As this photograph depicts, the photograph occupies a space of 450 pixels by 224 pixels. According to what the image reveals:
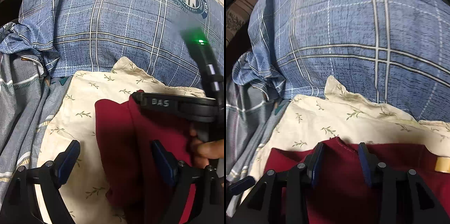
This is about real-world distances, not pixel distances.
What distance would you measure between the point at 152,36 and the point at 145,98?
0.190m

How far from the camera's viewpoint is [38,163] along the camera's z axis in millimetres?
115

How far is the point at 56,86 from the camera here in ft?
0.636

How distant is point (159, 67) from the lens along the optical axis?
23.4 cm

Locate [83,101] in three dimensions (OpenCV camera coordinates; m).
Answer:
(-0.051, -0.018, 0.188)

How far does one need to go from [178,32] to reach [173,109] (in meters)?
0.243

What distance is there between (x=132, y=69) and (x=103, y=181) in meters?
0.215

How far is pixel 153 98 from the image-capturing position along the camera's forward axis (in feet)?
0.338

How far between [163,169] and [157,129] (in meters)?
0.064

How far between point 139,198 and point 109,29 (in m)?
0.290

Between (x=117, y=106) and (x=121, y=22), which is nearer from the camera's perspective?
(x=117, y=106)

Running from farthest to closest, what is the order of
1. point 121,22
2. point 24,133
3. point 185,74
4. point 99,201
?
point 185,74
point 121,22
point 24,133
point 99,201

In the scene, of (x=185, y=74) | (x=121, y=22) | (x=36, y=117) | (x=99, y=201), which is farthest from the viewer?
(x=185, y=74)

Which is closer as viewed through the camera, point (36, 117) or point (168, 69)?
point (36, 117)

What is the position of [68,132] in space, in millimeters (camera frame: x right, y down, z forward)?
(-60, 29, 140)

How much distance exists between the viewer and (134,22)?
18.0 cm

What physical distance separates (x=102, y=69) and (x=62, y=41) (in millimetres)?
128

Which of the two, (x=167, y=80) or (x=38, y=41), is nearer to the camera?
(x=38, y=41)

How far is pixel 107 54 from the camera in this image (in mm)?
224

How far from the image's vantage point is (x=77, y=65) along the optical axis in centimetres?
25.5

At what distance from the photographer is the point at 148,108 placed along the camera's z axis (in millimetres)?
110

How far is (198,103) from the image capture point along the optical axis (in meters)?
0.063

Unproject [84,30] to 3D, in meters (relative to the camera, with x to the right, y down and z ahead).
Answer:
(-0.065, -0.185, 0.191)
